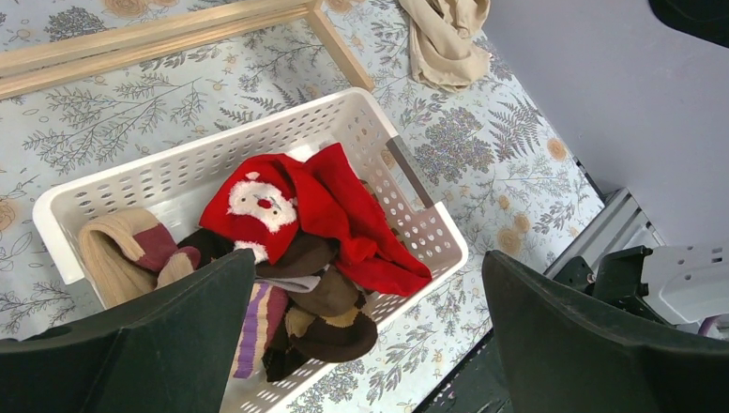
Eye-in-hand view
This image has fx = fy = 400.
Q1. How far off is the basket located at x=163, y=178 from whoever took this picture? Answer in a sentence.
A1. That's 13.3in.

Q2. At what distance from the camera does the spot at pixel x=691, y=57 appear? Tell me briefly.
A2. Depth: 21.6in.

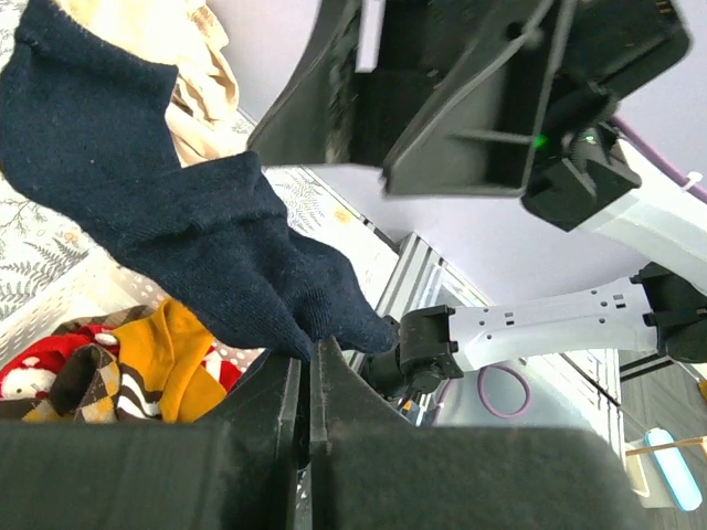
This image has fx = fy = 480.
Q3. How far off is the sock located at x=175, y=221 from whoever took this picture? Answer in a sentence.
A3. That's 4.2in.

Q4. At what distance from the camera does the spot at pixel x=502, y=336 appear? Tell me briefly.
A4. Depth: 20.8in.

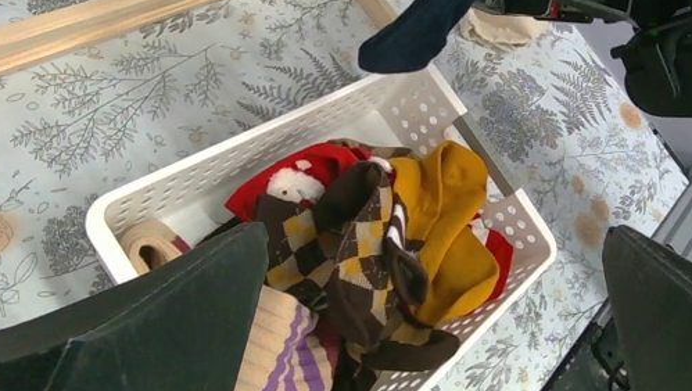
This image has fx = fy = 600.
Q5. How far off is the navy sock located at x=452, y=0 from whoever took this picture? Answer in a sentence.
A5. That's 12.6in.

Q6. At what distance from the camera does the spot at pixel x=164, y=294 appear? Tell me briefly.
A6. Depth: 4.0in.

